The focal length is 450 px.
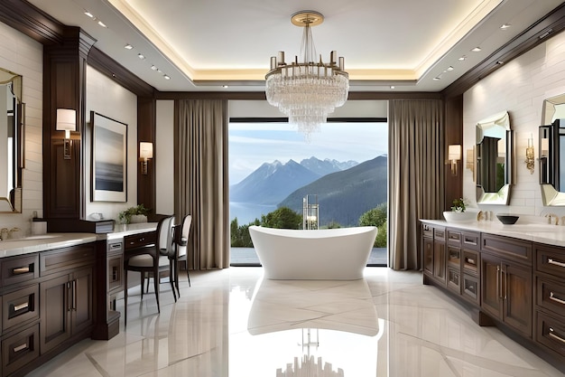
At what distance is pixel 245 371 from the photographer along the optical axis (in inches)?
118

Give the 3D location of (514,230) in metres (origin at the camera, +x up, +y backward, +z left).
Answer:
(-0.36, -3.83, -1.99)

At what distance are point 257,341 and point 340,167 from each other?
370 inches

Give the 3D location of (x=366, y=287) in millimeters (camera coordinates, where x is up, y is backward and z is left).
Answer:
(-1264, -5699, -1075)

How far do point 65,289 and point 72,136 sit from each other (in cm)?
153

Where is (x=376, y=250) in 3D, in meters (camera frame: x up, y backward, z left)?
(-1.61, -11.55, -2.43)

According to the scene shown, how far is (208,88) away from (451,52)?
11.3ft

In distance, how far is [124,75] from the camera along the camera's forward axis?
5.74 metres

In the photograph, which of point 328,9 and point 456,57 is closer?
point 328,9

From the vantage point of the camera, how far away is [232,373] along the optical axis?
296cm

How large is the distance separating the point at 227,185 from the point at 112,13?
11.6 feet

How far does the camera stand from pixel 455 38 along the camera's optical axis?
495 centimetres

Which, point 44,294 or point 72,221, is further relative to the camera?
point 72,221

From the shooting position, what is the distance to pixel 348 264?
6.14 m

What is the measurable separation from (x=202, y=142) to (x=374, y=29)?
3258 millimetres

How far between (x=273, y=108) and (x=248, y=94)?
57 cm

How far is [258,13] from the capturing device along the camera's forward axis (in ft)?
14.8

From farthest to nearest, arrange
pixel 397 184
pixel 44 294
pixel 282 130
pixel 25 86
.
pixel 282 130 > pixel 397 184 > pixel 25 86 > pixel 44 294

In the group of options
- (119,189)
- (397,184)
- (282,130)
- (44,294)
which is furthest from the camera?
(282,130)

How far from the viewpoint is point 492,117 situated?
17.7 feet

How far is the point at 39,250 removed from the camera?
3.00 m

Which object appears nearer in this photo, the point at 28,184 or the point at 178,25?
the point at 28,184

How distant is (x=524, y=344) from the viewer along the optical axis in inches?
139
